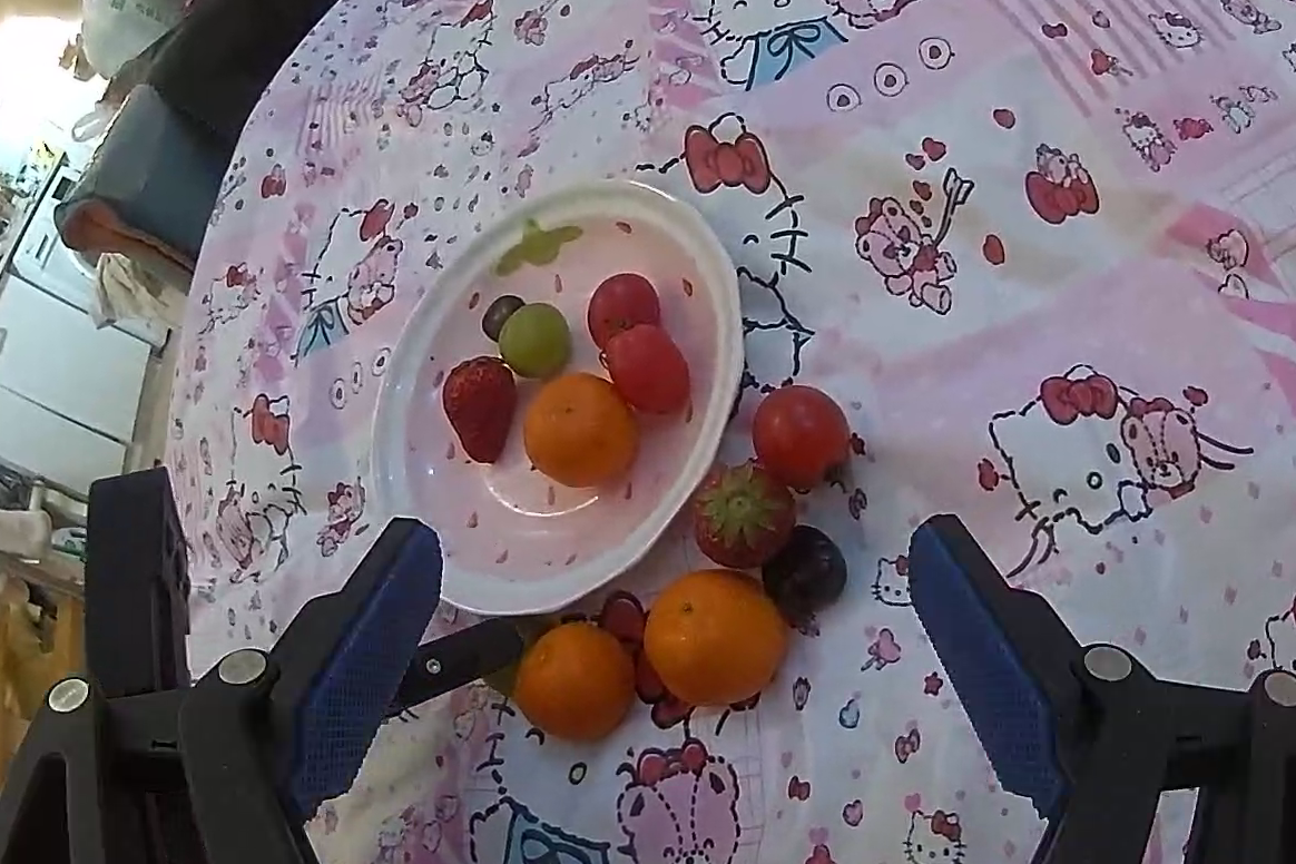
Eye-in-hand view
To drag the strawberry @ (481, 388) away from the dark fruit @ (803, 578), should I pull it rightward in the picture? Answer: No.
If someone denied that the dark fruit @ (803, 578) is farther from the camera than the strawberry @ (481, 388), would they be right or wrong? Answer: Right.
